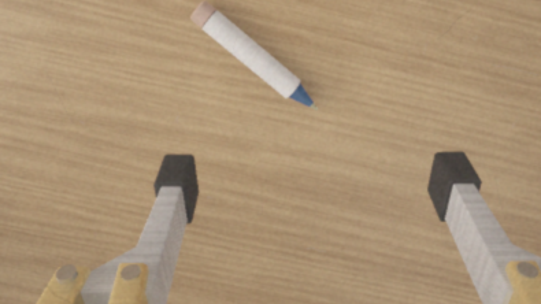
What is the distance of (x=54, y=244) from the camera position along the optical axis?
33.7cm

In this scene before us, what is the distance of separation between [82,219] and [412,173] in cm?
23.3

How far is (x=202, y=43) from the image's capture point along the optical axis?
27.9cm

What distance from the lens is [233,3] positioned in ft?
0.89

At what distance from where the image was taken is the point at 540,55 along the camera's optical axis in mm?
275

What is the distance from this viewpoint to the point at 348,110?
29.3cm

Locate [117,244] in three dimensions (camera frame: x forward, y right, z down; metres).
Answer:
(0.336, -0.111, 0.066)

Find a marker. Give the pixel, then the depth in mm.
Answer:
(251, 54), 267 mm

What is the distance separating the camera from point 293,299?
1.144 ft

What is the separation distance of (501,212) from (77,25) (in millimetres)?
307

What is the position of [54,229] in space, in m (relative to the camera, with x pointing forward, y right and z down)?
(0.333, -0.155, 0.055)

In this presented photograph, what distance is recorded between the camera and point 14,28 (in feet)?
0.92

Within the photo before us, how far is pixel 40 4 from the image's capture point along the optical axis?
27.4cm
